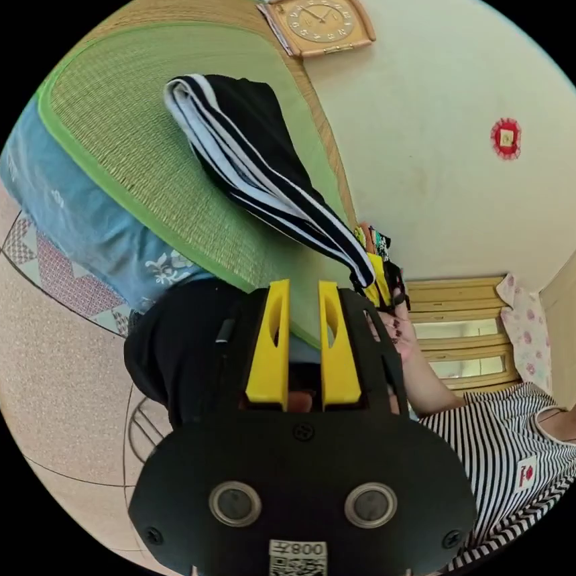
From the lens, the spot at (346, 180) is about 41.6 in away.
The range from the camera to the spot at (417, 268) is 62.8 in.
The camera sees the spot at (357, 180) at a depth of 41.2 in.
